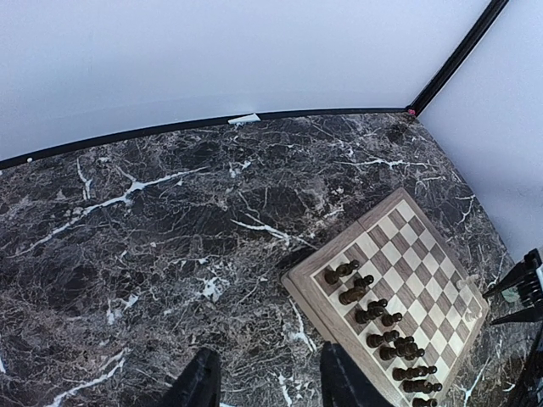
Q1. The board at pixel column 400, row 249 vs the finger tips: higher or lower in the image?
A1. higher

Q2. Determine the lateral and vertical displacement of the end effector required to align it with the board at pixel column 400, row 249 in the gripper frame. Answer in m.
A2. 0.202 to the right; 0.138 down

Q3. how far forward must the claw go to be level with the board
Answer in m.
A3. 0.279

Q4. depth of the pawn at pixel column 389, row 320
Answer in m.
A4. 0.321

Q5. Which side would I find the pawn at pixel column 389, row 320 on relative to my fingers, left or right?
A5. right

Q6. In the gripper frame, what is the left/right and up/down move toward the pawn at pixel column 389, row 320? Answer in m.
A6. 0.152 to the right; 0.175 down

